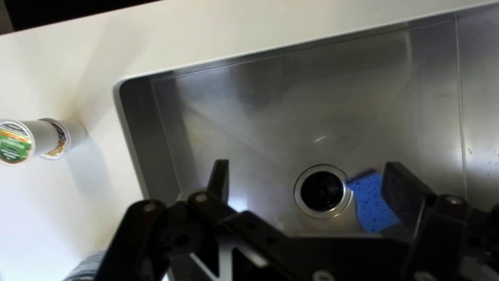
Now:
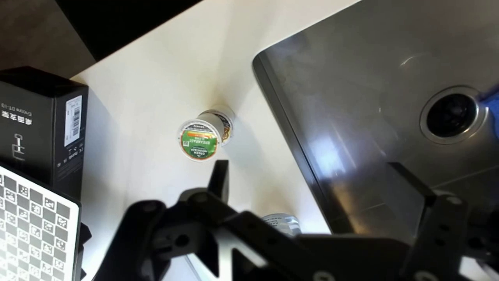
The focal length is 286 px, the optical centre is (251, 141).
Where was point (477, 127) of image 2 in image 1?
[342, 208]
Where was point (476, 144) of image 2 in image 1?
[341, 223]
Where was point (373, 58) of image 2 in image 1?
[258, 121]
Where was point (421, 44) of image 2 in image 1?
[300, 120]
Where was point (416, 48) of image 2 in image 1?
[296, 123]
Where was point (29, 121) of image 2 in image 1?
out of view
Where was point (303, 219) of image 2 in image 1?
hidden
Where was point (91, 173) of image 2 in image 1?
out of view
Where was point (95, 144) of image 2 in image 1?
out of view
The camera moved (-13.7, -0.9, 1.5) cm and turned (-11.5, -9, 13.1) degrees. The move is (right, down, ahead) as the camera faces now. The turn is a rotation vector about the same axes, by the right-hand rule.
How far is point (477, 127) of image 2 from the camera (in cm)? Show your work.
Match in image 1: (342, 208)
Lens distortion: small
Without the rotation = (342, 208) rotated by (11.5, 9, -13.1) degrees = (399, 124)
Disparity in x = 399 - 477 = -78 px
Pixels from centre = 399 - 251 = 148 px
Depth = (focal length * move right - pixels from centre * move ahead) / disparity = (286 * (-13.7) - 148 * 1.5) / (-78) = (-3918.2 - 222) / (-78) = -4140.2 / (-78) = 53.1 cm
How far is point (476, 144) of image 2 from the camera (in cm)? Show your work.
Match in image 1: (341, 223)
Lens distortion: small
Without the rotation = (341, 223) rotated by (11.5, 9, -13.1) degrees = (400, 139)
Disparity in x = 400 - 476 = -76 px
Pixels from centre = 400 - 251 = 149 px
Depth = (focal length * move right - pixels from centre * move ahead) / disparity = (286 * (-13.7) - 149 * 1.5) / (-76) = (-3918.2 - 223.5) / (-76) = -4141.7 / (-76) = 54.5 cm
